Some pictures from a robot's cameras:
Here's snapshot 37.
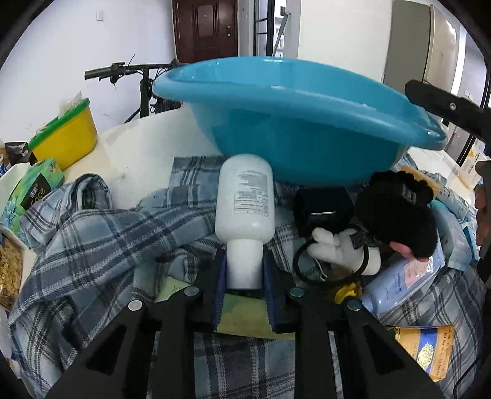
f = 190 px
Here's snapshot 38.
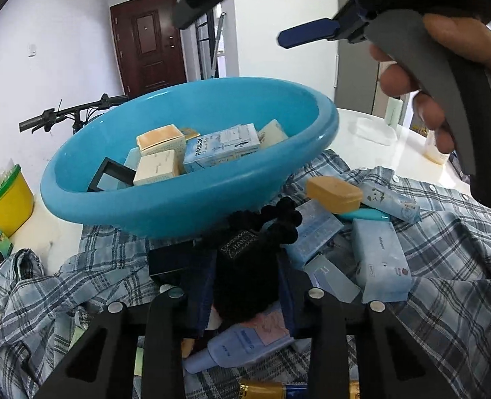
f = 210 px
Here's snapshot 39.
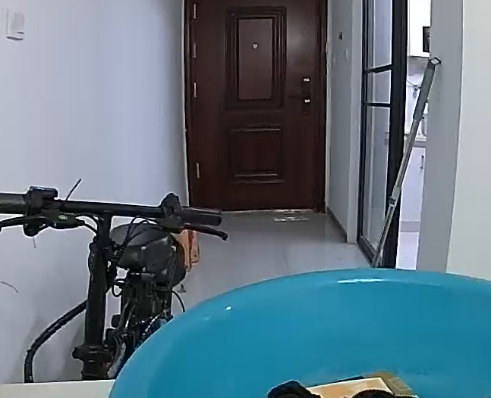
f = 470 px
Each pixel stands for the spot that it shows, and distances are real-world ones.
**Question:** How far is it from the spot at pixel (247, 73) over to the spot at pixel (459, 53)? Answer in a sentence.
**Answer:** My estimate is 2762 millimetres.

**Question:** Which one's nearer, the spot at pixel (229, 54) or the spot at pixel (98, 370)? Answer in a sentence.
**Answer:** The spot at pixel (98, 370) is in front.

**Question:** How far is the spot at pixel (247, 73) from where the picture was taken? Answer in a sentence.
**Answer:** The camera is 3954 millimetres from the spot at pixel (247, 73).

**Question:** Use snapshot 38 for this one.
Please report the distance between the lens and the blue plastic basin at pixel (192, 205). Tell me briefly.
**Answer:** Approximately 93 millimetres.

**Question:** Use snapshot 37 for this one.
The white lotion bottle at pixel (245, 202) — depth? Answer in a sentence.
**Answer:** I'd say 113 millimetres.

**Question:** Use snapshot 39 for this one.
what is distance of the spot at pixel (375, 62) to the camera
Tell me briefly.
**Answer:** Estimated at 2775 millimetres.

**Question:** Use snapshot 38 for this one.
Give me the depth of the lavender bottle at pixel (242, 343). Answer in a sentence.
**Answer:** That's 105 millimetres.

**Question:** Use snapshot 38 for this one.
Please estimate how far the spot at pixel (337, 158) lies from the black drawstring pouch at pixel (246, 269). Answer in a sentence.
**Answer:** I'd say 239 millimetres.

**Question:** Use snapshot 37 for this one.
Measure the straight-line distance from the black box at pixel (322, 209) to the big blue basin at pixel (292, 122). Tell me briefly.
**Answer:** Best guess: 61 millimetres.

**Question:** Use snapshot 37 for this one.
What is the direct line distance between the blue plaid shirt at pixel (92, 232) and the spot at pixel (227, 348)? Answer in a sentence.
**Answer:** That's roughly 122 millimetres.

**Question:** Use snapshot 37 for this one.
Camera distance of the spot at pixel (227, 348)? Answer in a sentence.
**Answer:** The camera is 88 millimetres from the spot at pixel (227, 348).

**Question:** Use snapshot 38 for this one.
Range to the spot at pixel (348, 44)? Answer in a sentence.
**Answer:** I'd say 1202 millimetres.

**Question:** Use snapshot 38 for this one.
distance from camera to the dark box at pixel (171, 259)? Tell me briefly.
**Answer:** 147 millimetres from the camera.

